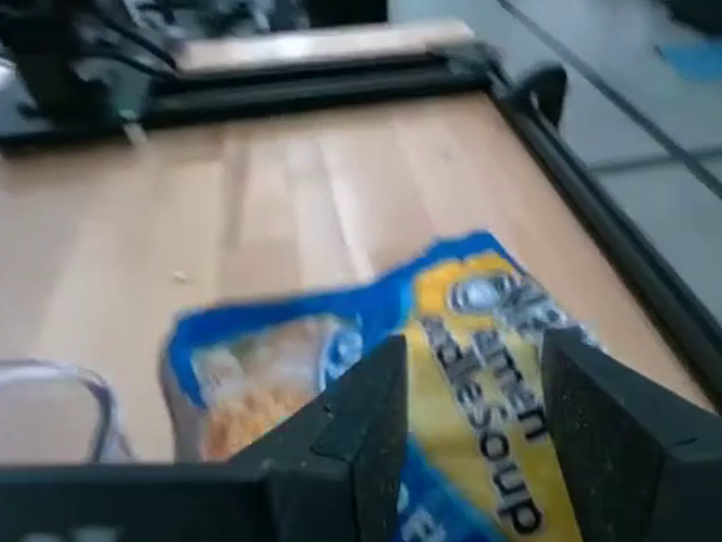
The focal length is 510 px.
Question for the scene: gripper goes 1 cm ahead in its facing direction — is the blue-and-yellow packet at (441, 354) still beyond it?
Yes.
